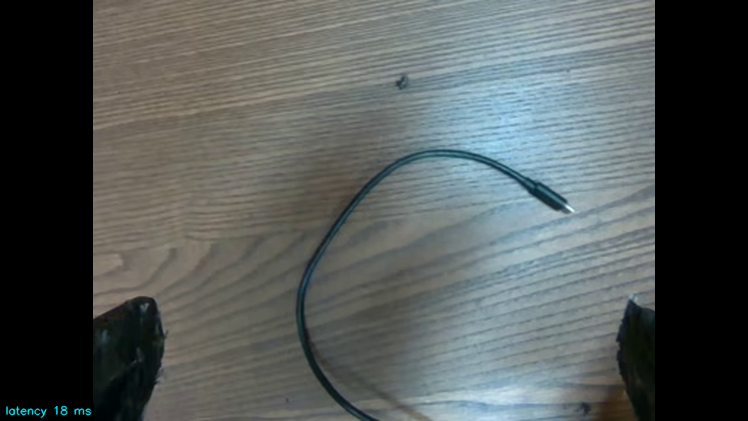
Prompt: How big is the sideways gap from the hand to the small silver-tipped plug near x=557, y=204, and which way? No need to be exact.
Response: Right 10 centimeters

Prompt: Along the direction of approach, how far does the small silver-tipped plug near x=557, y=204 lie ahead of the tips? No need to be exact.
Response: 19 centimeters

